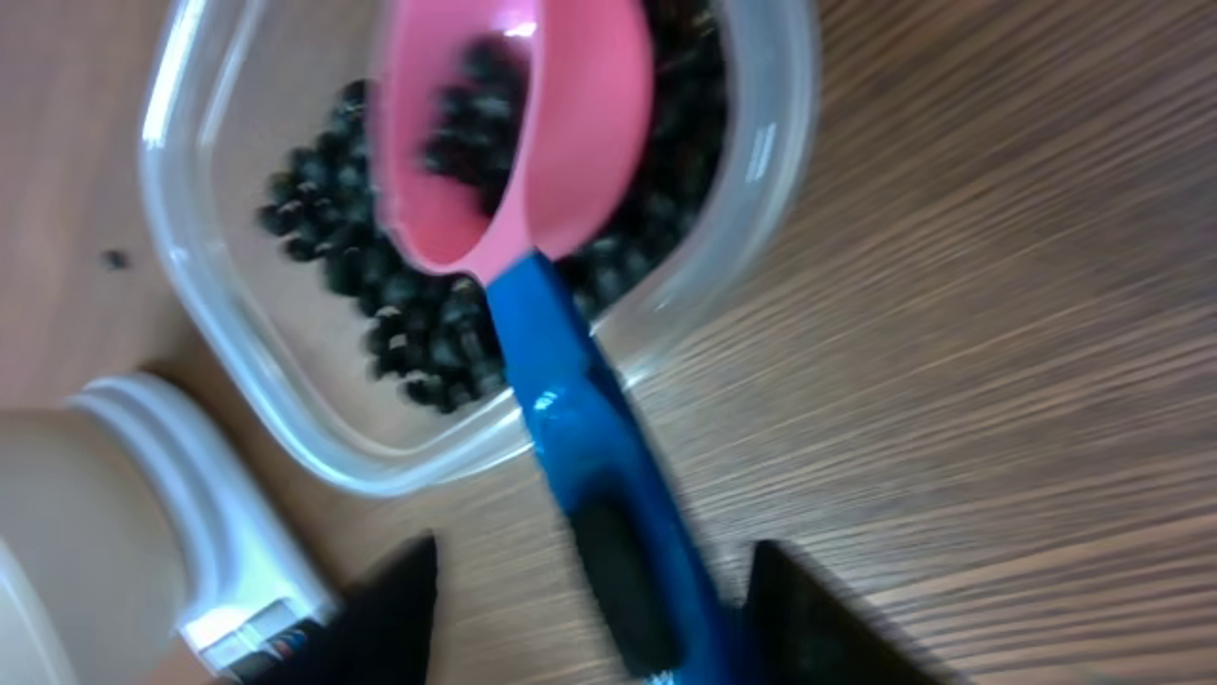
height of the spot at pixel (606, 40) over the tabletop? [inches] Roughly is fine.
2 in
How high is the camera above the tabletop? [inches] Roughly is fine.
6 in
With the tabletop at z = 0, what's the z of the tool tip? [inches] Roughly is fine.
4 in
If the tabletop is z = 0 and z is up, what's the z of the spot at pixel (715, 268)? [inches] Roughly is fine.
3 in
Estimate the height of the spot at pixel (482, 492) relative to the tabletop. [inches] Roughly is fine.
0 in
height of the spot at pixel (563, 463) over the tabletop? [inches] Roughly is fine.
4 in
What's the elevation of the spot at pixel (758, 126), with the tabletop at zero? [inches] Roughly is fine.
3 in
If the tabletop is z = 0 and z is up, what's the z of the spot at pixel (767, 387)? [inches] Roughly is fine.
0 in
